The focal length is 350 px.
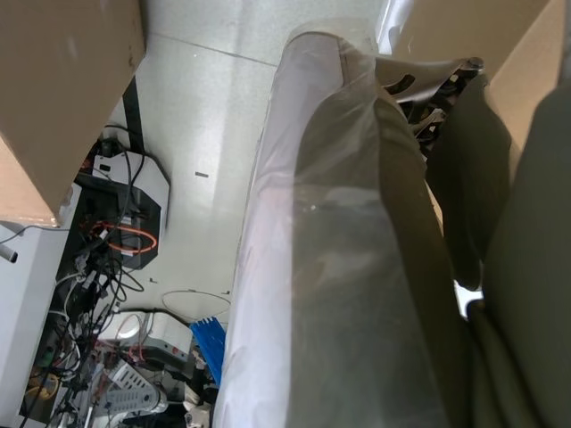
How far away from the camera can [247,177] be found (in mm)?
1093

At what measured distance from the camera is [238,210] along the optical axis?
4.152ft
